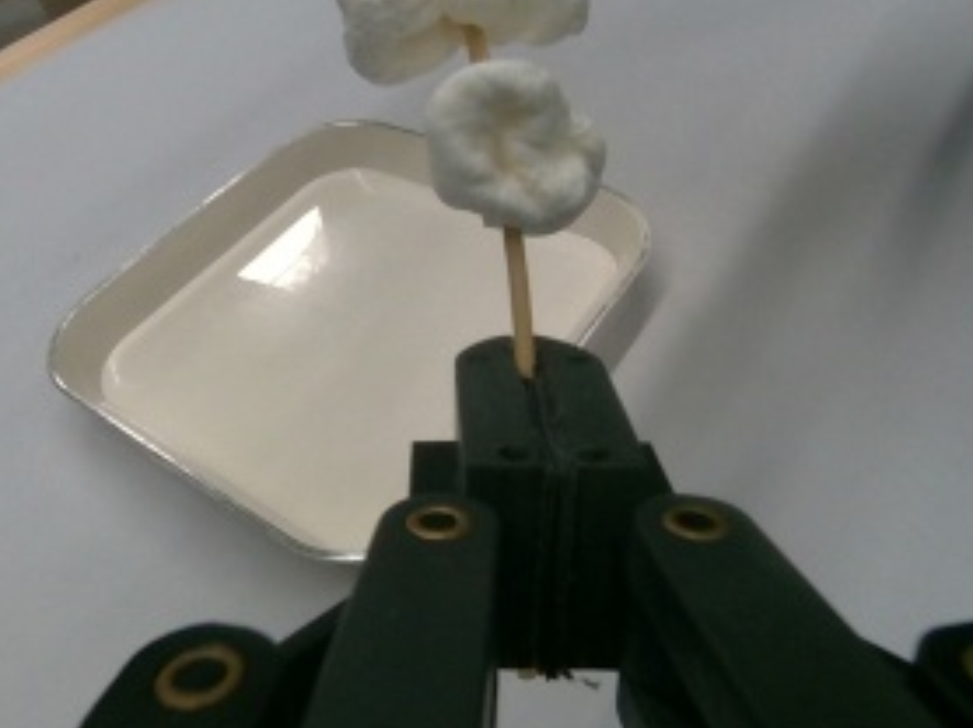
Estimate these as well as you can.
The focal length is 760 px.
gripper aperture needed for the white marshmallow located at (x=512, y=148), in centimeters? 2.3 centimeters
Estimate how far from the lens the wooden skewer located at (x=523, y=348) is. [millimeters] 112 millimeters
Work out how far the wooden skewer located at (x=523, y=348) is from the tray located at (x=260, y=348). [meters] 0.151 meters
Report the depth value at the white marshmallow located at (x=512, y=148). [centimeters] 9.7 centimeters
